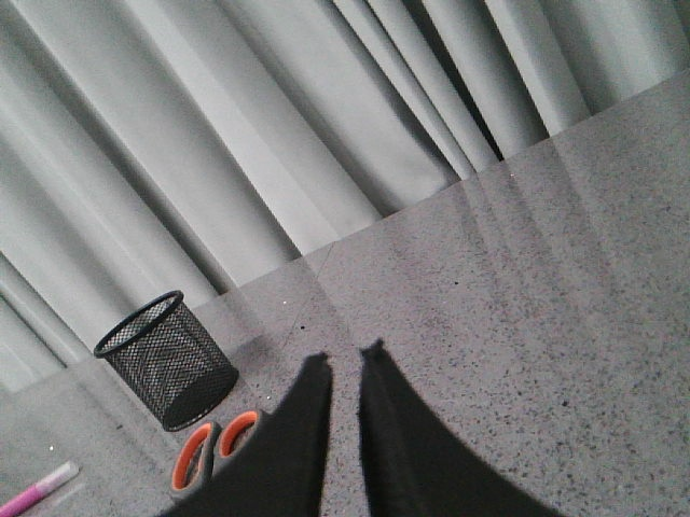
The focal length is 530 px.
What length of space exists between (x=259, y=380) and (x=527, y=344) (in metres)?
0.25

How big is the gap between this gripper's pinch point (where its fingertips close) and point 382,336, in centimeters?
30.4

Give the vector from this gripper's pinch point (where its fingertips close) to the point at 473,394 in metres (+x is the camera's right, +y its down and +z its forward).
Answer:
(0.070, 0.052, 0.183)

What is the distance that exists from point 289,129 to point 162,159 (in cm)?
18.8

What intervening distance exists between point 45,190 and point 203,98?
330mm

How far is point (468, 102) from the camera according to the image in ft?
2.12

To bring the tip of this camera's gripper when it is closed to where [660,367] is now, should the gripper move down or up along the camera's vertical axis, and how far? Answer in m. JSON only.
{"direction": "down", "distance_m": 0.024}

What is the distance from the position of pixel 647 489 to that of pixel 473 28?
1.695 ft

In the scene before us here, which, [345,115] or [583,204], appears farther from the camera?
[345,115]

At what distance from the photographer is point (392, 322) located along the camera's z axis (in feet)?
1.40

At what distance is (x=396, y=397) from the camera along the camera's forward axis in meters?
0.09

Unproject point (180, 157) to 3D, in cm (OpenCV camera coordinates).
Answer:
(-22.9, -12.2, 72.0)

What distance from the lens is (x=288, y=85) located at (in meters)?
0.68

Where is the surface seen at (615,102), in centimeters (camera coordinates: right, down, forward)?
(30.5, -16.6, 61.2)

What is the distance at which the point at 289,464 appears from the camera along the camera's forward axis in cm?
7.1

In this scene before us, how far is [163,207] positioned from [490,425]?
64.7 cm

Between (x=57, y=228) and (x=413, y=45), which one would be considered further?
(x=57, y=228)

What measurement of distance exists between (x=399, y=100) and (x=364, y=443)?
1.919ft

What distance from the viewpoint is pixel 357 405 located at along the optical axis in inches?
13.99

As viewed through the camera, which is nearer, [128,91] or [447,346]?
[447,346]

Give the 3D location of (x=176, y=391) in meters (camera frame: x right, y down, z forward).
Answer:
(-0.153, 0.127, 0.469)

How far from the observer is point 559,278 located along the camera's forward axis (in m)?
0.35

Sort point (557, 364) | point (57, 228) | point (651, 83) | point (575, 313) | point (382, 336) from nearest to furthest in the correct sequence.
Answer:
point (557, 364) < point (575, 313) < point (382, 336) < point (651, 83) < point (57, 228)

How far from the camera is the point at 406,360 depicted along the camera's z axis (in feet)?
1.21

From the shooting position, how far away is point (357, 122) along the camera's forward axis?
677 millimetres

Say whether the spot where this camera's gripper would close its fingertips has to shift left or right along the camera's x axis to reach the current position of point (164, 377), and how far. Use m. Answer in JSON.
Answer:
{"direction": "left", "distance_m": 0.162}

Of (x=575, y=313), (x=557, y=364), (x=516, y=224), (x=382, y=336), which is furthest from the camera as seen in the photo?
(x=516, y=224)
